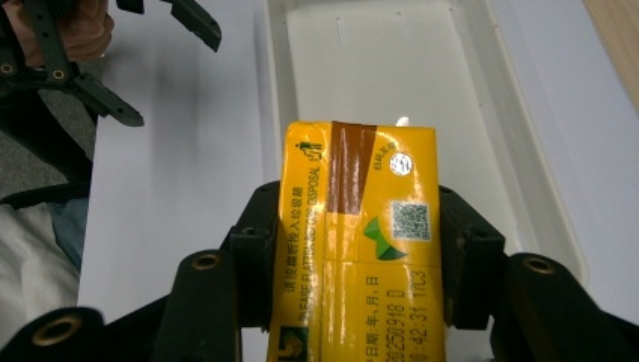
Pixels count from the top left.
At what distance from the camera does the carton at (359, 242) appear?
About 80 mm.
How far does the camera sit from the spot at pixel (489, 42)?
About 290 mm.
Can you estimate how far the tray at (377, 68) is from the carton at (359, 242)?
About 270 mm.
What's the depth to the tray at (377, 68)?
About 315 mm.
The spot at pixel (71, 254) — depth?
About 355 mm.
